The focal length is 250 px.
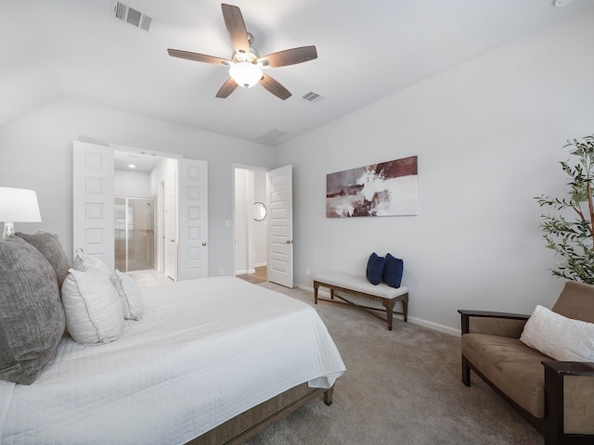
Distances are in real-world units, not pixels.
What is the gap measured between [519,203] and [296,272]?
11.3 ft

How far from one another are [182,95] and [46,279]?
2842mm

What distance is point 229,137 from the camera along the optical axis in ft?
15.4

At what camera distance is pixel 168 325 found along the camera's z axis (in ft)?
4.66

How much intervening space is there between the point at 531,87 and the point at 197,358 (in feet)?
11.0

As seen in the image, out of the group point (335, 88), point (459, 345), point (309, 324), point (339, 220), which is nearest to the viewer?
point (309, 324)

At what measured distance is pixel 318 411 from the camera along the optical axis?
160 centimetres

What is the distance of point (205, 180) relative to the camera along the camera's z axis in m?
4.30

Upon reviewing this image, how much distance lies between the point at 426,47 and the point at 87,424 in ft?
11.3

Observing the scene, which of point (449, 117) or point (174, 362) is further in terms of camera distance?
point (449, 117)

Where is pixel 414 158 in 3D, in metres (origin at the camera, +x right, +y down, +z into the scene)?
(1.42, -0.78, 2.98)

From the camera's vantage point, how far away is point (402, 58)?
2504 millimetres

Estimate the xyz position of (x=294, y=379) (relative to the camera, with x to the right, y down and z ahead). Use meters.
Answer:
(-0.01, 0.93, 1.46)

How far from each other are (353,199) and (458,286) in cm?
172

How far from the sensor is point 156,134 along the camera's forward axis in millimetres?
3910

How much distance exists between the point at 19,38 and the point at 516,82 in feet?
14.1

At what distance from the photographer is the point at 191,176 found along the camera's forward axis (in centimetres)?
415

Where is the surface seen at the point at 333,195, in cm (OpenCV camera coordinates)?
(59, -44, 400)

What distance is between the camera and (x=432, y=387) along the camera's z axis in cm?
183

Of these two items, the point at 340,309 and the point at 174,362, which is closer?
the point at 174,362

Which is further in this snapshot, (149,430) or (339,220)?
(339,220)

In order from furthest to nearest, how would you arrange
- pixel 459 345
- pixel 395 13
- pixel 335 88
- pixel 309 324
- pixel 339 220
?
pixel 339 220
pixel 335 88
pixel 459 345
pixel 395 13
pixel 309 324

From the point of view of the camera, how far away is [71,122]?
10.8 ft
